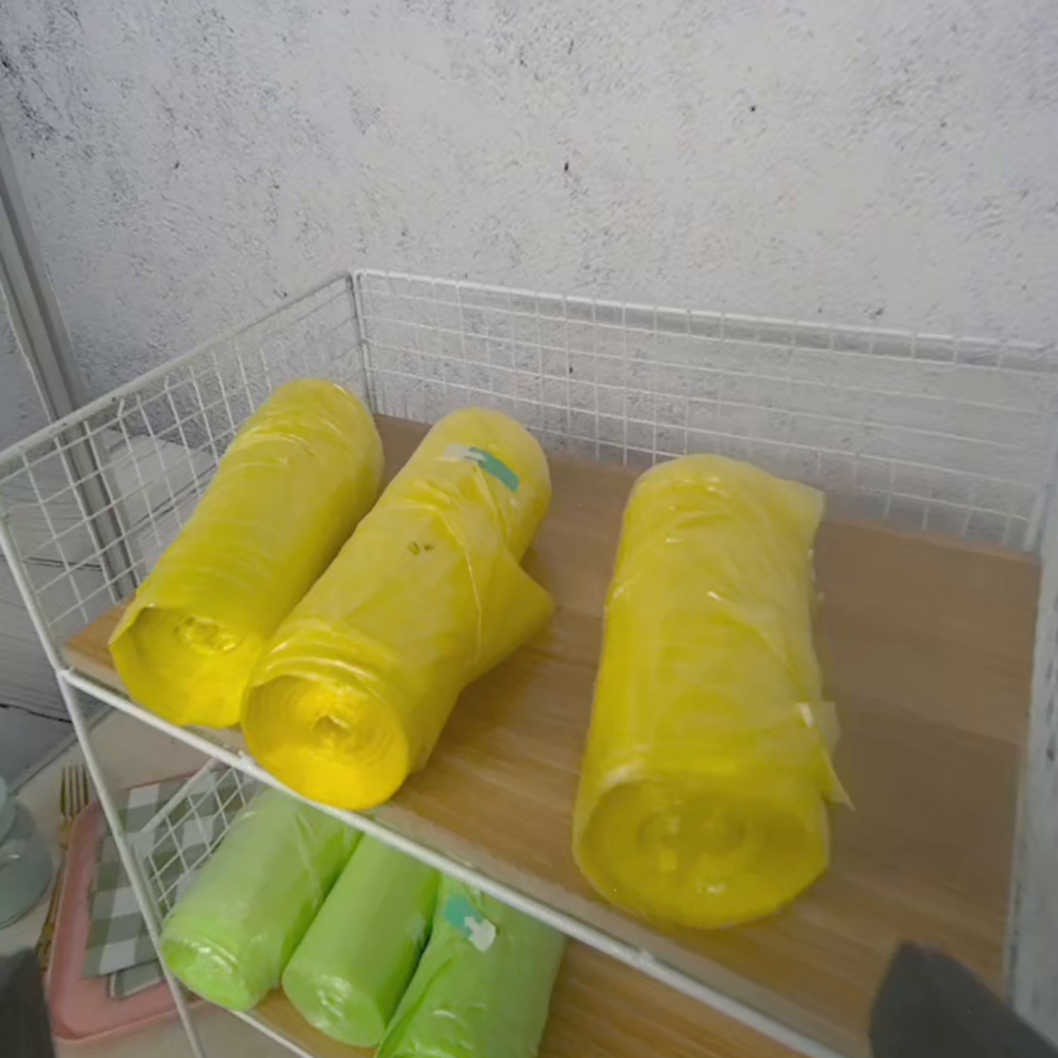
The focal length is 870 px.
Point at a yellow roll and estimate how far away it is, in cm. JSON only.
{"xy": [422, 607], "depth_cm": 23.9}
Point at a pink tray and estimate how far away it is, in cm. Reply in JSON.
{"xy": [92, 1018], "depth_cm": 61.1}
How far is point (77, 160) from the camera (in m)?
0.692
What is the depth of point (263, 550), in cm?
26.9
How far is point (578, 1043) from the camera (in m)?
0.336
